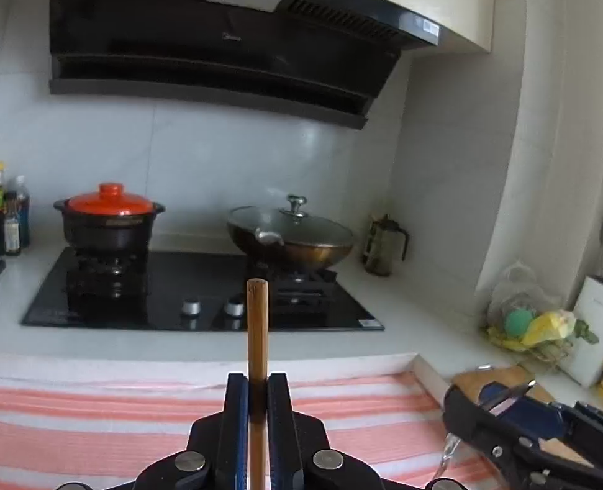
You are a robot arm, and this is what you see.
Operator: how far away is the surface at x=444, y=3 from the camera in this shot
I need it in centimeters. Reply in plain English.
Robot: From the lens, the surface at x=444, y=3 is about 76.7 centimeters away.
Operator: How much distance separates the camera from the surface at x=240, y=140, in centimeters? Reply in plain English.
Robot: From where the picture was taken, the surface at x=240, y=140 is about 108.2 centimeters away.
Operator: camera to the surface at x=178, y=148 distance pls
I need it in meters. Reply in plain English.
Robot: The surface at x=178, y=148 has a depth from the camera of 1.025 meters.
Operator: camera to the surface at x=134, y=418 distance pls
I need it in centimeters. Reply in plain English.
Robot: The surface at x=134, y=418 lies at roughly 48.9 centimeters from the camera.
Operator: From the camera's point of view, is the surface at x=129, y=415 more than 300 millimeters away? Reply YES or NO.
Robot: YES
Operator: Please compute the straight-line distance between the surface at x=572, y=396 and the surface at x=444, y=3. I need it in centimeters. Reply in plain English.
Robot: A string stretched from the surface at x=572, y=396 to the surface at x=444, y=3 would measure 97.0 centimeters.
